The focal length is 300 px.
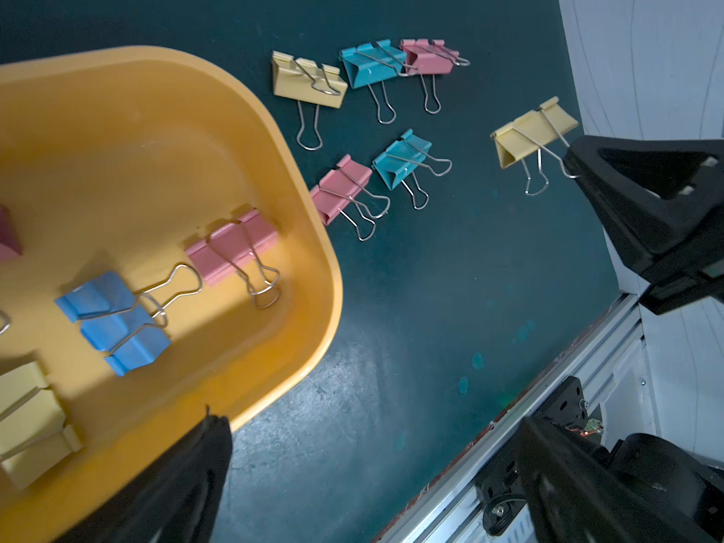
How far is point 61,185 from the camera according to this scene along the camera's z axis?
0.166 meters

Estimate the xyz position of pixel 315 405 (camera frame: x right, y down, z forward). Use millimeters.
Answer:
(-35, 96, 238)

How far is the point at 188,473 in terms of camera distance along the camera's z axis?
80 millimetres

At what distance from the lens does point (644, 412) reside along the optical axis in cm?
48.4

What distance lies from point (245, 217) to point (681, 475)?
0.402m

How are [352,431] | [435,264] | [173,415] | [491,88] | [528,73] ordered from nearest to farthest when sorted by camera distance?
1. [173,415]
2. [352,431]
3. [435,264]
4. [491,88]
5. [528,73]

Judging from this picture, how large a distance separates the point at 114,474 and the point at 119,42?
0.218 meters

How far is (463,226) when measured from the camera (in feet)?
0.991

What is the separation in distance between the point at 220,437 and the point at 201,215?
142 millimetres

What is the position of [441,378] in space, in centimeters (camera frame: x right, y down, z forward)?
(7.7, 9.7, 29.4)

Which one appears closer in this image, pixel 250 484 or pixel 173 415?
pixel 173 415

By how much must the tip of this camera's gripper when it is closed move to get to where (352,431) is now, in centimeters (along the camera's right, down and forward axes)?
(-1.2, 7.4, 15.6)

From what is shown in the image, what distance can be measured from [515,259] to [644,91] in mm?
267

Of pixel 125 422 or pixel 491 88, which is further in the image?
pixel 491 88

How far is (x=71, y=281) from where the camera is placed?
0.559 ft

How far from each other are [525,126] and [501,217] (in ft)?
0.486

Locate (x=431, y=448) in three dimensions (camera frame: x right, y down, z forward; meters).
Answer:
(0.067, 0.158, 0.292)

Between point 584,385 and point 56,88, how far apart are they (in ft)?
1.793

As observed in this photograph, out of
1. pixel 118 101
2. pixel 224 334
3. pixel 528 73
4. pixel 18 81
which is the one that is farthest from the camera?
pixel 528 73

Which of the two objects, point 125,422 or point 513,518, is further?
point 513,518

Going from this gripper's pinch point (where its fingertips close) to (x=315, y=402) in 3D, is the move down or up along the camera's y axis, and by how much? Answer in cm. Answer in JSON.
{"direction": "down", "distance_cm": 4.6}

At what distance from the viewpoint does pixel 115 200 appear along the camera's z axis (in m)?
0.177

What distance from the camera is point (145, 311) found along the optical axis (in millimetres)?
183

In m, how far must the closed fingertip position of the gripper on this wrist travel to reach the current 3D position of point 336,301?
0.084

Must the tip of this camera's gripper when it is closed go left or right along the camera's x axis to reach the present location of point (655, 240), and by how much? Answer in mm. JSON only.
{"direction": "right", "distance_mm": 150}

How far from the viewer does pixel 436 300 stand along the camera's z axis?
28.9 cm

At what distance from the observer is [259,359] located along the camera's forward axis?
0.193m
